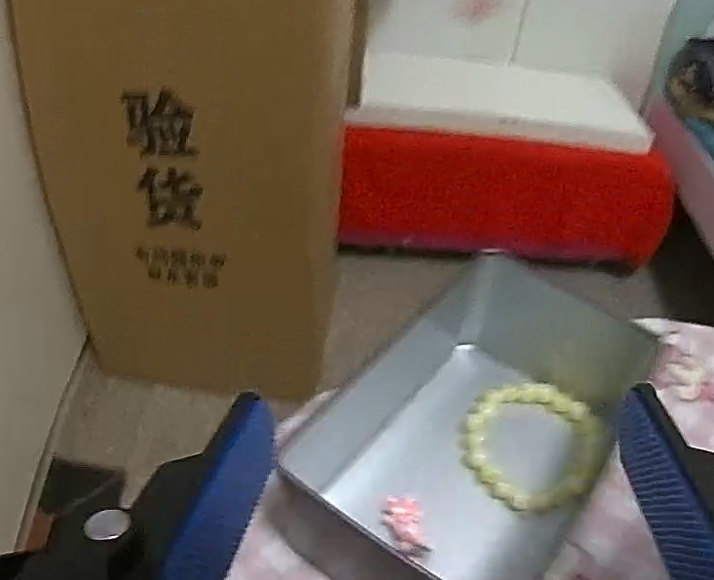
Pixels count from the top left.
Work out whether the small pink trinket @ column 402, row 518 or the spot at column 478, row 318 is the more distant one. the spot at column 478, row 318
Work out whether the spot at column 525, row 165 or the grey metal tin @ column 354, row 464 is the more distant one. the spot at column 525, row 165
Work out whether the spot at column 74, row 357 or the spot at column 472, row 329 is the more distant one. the spot at column 74, row 357
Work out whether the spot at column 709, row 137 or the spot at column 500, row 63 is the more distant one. the spot at column 500, row 63
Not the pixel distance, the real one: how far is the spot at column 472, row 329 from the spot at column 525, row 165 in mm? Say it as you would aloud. nine hundred fifty-four millimetres
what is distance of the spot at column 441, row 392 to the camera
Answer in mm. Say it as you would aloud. two hundred ninety millimetres
